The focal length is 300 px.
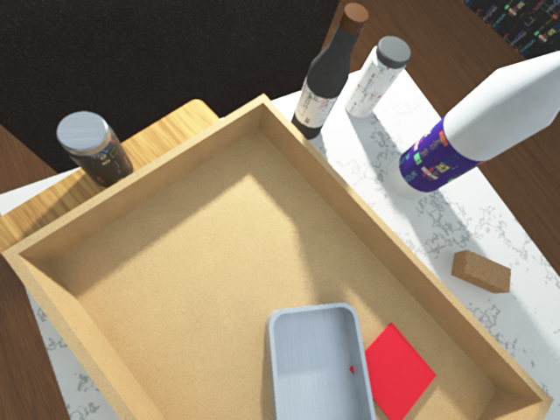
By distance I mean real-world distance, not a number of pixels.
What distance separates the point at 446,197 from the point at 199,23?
60.7 centimetres

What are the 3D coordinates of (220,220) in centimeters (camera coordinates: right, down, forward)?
(-9.5, 1.7, 47.3)

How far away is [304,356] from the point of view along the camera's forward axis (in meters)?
0.43

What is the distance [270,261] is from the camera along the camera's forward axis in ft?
1.53

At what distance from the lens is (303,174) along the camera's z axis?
1.703ft

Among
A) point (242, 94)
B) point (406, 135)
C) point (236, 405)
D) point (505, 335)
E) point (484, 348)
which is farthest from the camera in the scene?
point (242, 94)

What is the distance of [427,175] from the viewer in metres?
0.48

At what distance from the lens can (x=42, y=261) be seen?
0.39m

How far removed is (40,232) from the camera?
0.35 meters

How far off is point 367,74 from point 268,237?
32.1 cm

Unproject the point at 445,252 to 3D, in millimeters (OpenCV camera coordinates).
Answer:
(297, 76, 535)

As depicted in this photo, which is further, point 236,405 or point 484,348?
point 484,348

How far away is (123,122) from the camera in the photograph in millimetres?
755

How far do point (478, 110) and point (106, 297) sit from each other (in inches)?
21.25

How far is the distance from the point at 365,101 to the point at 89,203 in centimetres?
47.2

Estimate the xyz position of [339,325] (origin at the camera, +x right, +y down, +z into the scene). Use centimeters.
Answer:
(8.9, 17.4, 45.2)

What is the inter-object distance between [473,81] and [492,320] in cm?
172.1

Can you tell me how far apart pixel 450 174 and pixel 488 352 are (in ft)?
0.86

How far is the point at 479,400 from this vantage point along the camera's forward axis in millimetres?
457

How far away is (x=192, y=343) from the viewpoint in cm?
41.0

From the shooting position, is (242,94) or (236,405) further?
(242,94)

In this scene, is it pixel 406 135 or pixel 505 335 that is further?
pixel 406 135

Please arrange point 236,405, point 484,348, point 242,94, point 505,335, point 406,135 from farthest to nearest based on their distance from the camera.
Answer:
point 242,94 → point 406,135 → point 505,335 → point 484,348 → point 236,405
